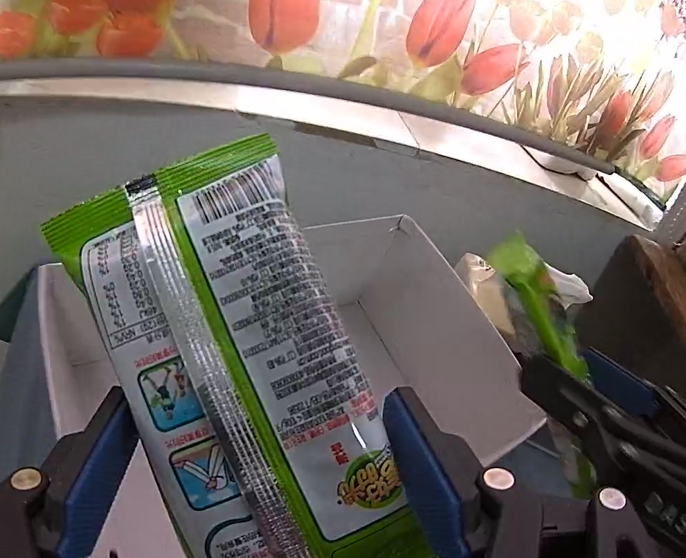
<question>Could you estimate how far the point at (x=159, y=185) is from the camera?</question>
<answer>roughly 11.7 cm</answer>
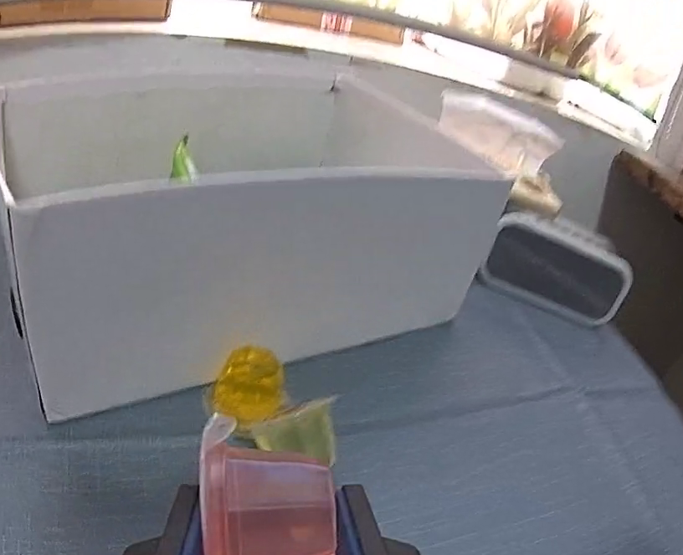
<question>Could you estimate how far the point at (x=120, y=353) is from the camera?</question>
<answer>roughly 22.0 cm</answer>
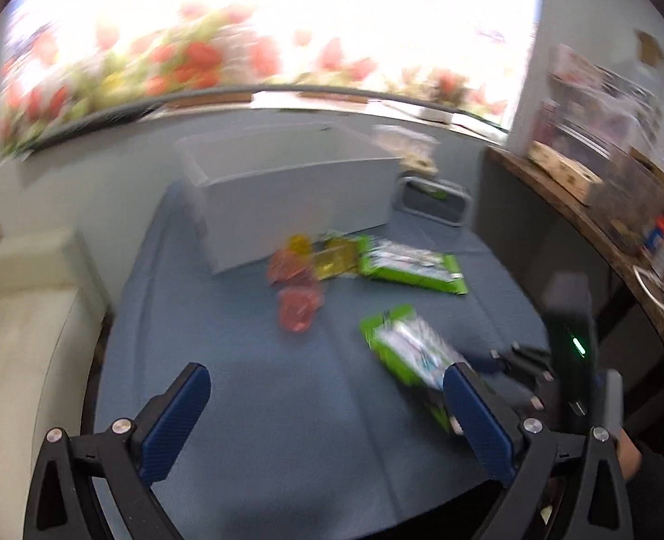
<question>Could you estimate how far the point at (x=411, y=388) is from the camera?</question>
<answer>roughly 25.1 cm</answer>
